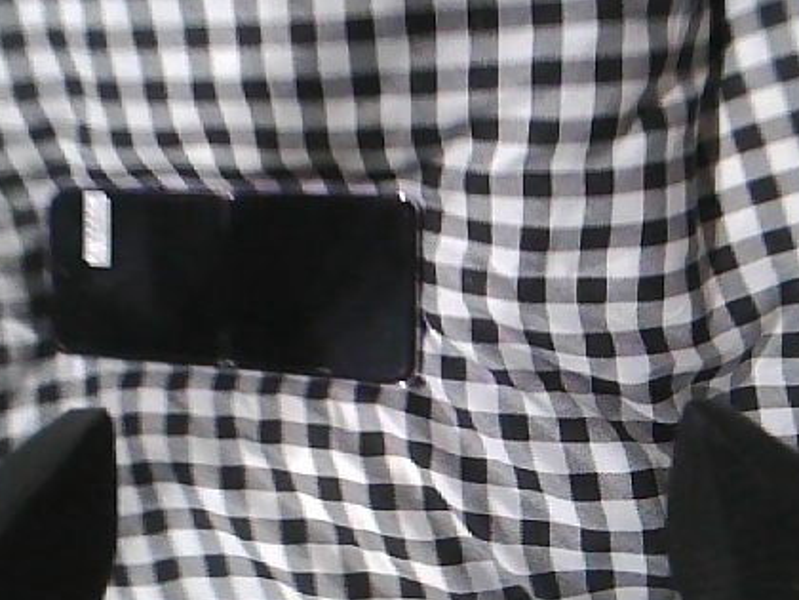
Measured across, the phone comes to 3 inches.
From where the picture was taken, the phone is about 15 inches away.
